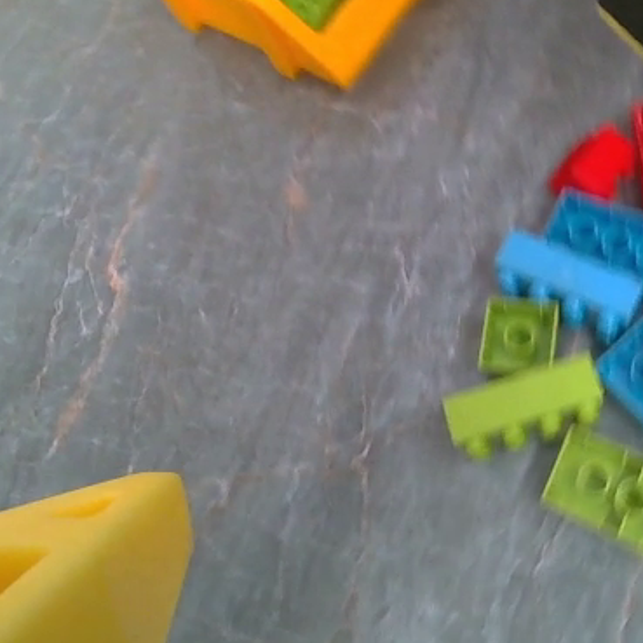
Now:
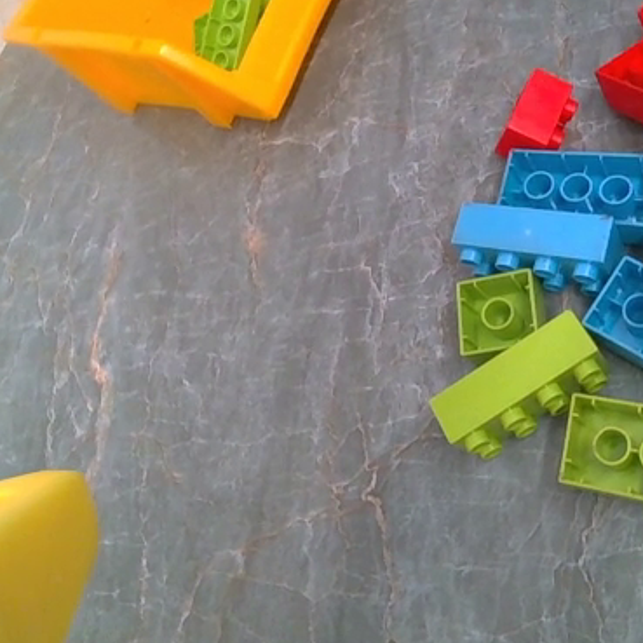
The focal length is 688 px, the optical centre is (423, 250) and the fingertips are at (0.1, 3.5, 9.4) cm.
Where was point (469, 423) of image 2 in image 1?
[474, 427]
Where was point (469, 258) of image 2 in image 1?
[505, 278]
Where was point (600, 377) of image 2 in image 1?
[595, 413]
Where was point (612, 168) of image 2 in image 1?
out of view
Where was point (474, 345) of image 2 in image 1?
[490, 357]
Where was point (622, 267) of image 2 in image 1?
[641, 324]
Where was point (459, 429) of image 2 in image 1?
[464, 430]
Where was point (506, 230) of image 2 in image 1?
[548, 266]
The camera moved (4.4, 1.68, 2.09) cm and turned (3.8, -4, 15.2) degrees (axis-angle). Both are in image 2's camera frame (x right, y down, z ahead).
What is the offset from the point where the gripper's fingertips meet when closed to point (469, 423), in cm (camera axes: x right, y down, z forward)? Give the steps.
Same point in image 1: (474, 427)
Lens distortion: small
With the camera's turn undone = (474, 427) rotated by (-3.8, 4, -15.2) degrees = (576, 451)
Shift in x = 576 - 469 = 107 px
Pixels from centre = 576 - 423 = 153 px
Depth = (focal length × move right - pixels from centre × move ahead) / shift = (688 × 4.4 - 153 × 2.09) / 107 = (3027.2 - 319.77) / 107 = 2707.43 / 107 = 25.3 cm
Right of the camera = (x - centre x) × depth / focal length = (469 - 423) × 25.3 / 688 = 1.7 cm
Down from the camera = (y - centre y) × depth / focal length = (423 - 250) × 25.3 / 688 = 6.4 cm
From the fingertips = (right, down, depth) - fingertips = (1.7, 6.4, 25.3) - (0.1, 3.5, 9.4) = (1.6, 2.9, 15.9) cm
Between the fingers? no
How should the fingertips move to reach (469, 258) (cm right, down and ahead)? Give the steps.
Same point in image 1: (505, 278)
Lens distortion: small
With the camera's turn undone = (505, 278) rotated by (-3.8, 4, -15.2) degrees = (565, 295)
Shift in x = 565 - 469 = 96 px
Pixels from centre = 565 - 423 = 142 px
Depth = (focal length × move right - pixels from centre × move ahead) / shift = (688 × 4.4 - 142 × 2.09) / 96 = (3027.2 - 296.78) / 96 = 2730.42 / 96 = 28.4 cm
Right of the camera = (x - centre x) × depth / focal length = (469 - 423) × 28.4 / 688 = 1.9 cm
Down from the camera = (y - centre y) × depth / focal length = (258 - 250) × 28.4 / 688 = 0.3 cm
From the fingertips = (right, down, depth) - fingertips = (1.9, 0.3, 28.4) - (0.1, 3.5, 9.4) = (1.8, -3.2, 19.0) cm
Between the fingers? no
